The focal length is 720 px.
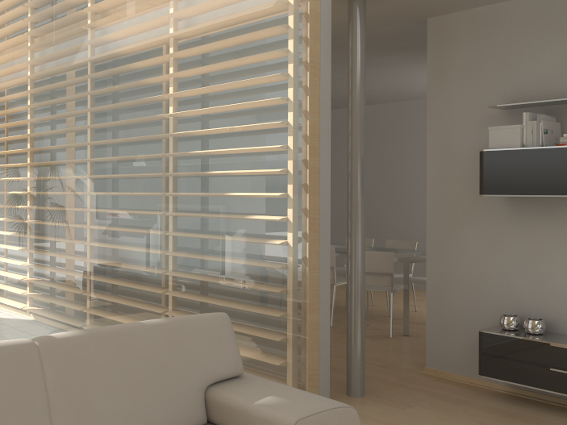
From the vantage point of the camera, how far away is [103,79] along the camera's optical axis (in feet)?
11.7

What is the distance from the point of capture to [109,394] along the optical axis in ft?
8.66

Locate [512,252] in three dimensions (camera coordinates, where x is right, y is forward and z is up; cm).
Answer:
(157, 494, -27)

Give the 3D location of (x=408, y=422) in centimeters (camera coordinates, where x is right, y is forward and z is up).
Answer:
(75, 433, -125)

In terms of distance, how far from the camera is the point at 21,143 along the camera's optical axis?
3.30m

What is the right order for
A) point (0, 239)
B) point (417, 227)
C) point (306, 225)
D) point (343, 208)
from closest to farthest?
1. point (0, 239)
2. point (306, 225)
3. point (417, 227)
4. point (343, 208)

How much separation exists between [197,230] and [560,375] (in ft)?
7.79

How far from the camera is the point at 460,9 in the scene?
5149 mm

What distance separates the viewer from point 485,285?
5.11m

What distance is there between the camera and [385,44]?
6394 millimetres

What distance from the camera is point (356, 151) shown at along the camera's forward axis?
479 cm

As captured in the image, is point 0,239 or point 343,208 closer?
point 0,239

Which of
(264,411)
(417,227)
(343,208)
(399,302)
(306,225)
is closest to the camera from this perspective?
(264,411)

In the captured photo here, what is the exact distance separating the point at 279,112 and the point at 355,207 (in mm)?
881

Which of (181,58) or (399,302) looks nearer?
(181,58)

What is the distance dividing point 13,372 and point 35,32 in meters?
1.66

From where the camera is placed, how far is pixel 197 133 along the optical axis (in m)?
3.97

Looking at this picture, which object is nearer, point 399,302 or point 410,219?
point 399,302

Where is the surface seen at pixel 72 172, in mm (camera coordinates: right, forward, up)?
(-1032, 3472, 197)

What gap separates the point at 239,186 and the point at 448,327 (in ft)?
7.01

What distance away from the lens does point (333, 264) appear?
7.37 meters

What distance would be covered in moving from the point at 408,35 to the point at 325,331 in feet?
8.98

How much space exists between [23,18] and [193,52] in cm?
96
